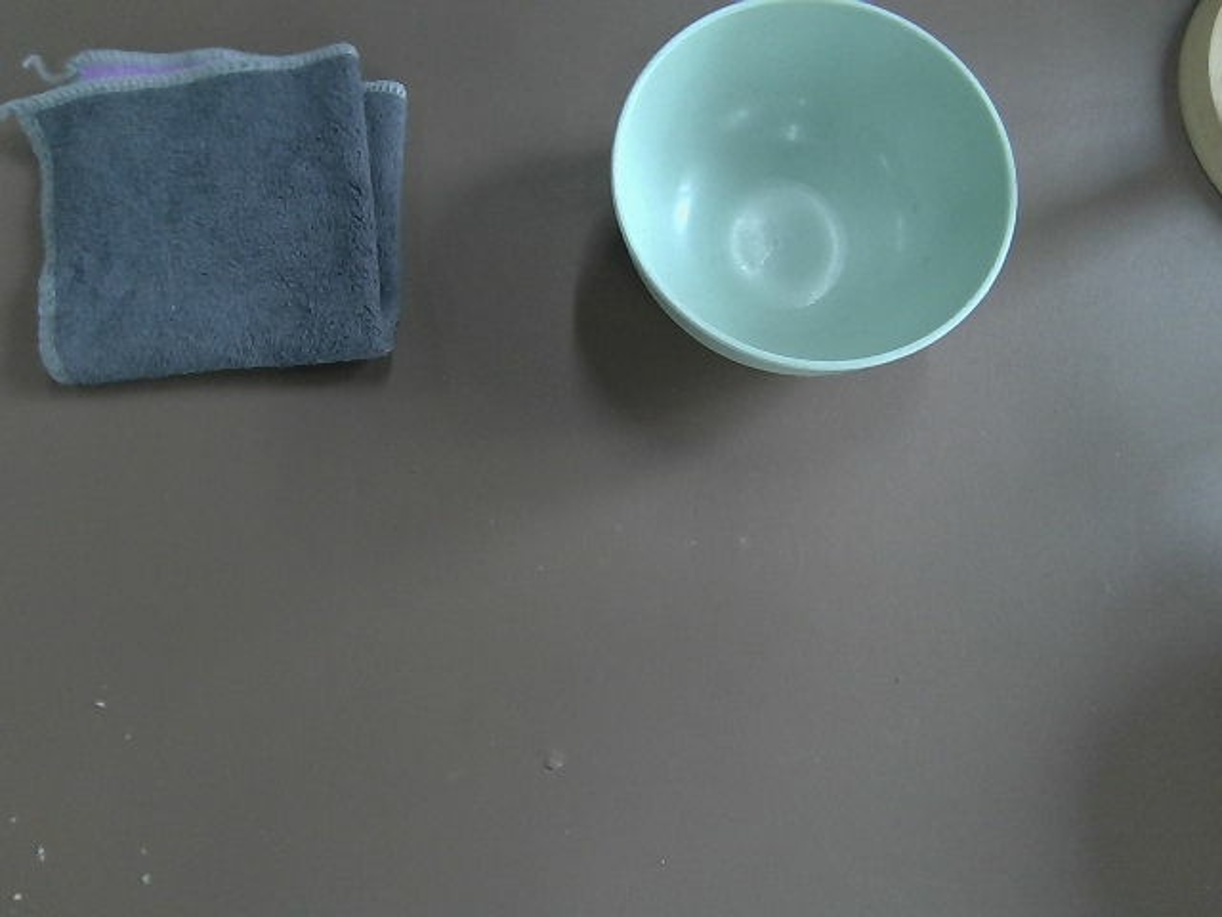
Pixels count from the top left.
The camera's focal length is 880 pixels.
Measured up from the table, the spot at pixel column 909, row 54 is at 5.2 centimetres.
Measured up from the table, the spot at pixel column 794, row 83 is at 3.2 centimetres.
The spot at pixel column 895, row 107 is 3.7 centimetres above the table.
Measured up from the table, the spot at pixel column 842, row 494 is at 0.0 centimetres.
